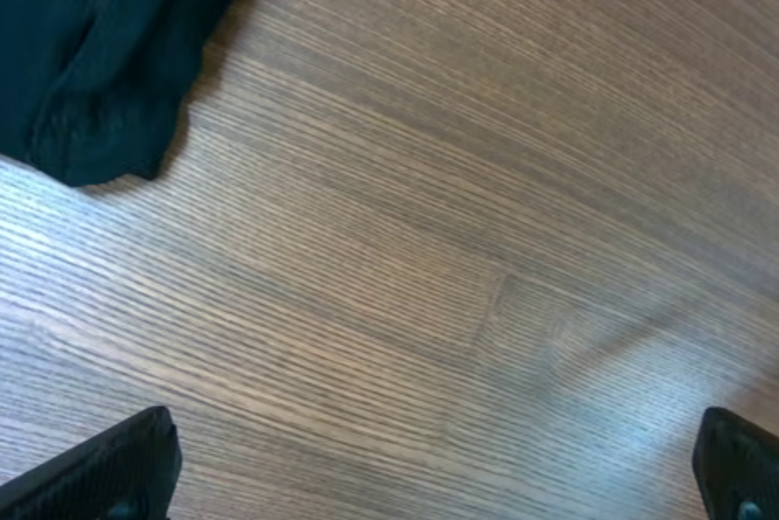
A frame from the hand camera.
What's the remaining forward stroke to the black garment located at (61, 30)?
About 10.8 cm along the axis.
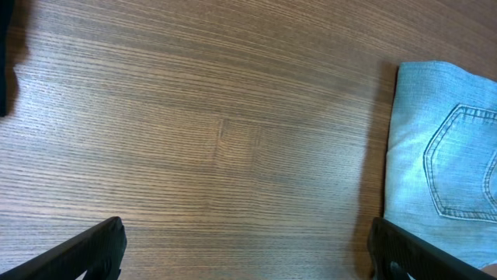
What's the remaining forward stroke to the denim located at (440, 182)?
About 17.1 cm along the axis.
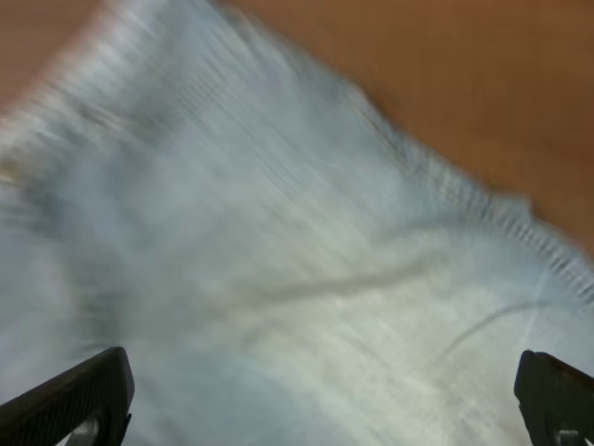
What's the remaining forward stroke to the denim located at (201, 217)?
About 16.4 cm along the axis.
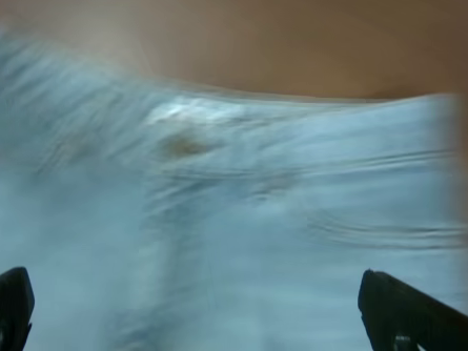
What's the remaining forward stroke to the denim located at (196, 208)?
About 14.5 cm along the axis.
